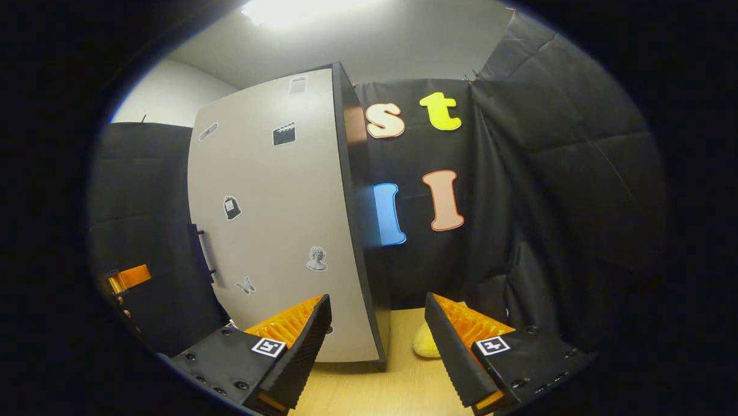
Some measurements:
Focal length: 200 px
How far is the surface at (462, 217) from where the picture was taken?
A) 122.6 cm
B) 179.5 cm
C) 83.7 cm

C)

Along the viewing direction, how far away is the surface at (328, 255)?
A) 66.4 cm
B) 32.3 cm

B)

What is the distance between the camera and the surface at (301, 118)?
A) 29.7 cm
B) 59.5 cm

A)

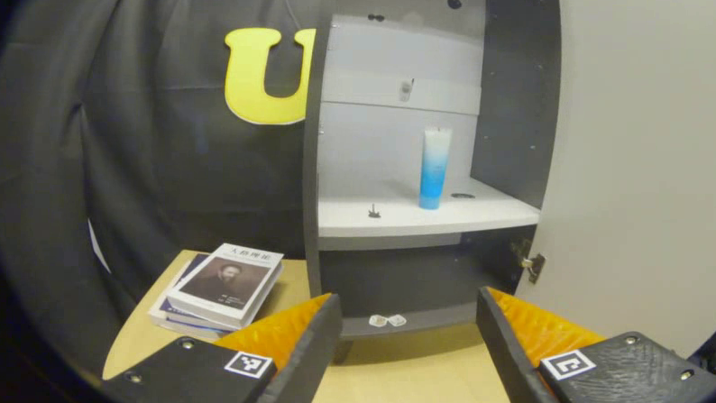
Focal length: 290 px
How far is the surface at (569, 148) from where the picture was taken?
A) 32.4 cm
B) 53.2 cm

A)

Along the viewing direction, how far away is the surface at (341, 123)?
A) 59.7 cm
B) 37.0 cm

A)

What is the distance between the camera and the surface at (551, 32)?
A) 69.6 cm
B) 14.4 cm
C) 31.7 cm

C)

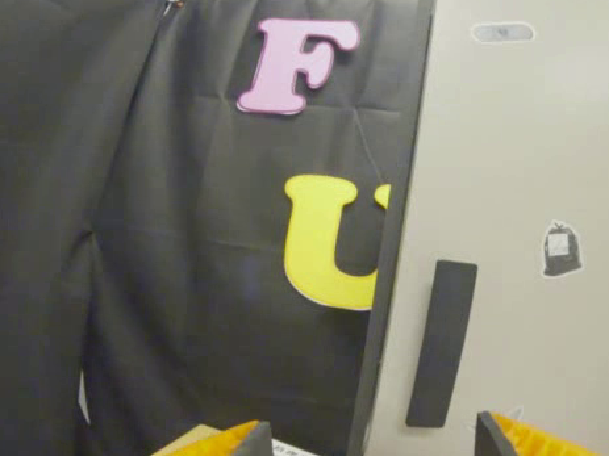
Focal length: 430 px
How far is the surface at (105, 97) from where the picture was taken?
A) 97.8 cm
B) 291.3 cm
C) 168.8 cm

A)

Along the viewing direction, how far away is the surface at (312, 12)?
A) 52.5 cm
B) 98.2 cm

B)

What is the distance between the camera and the surface at (316, 214)?
A) 45.4 cm
B) 90.6 cm

B)

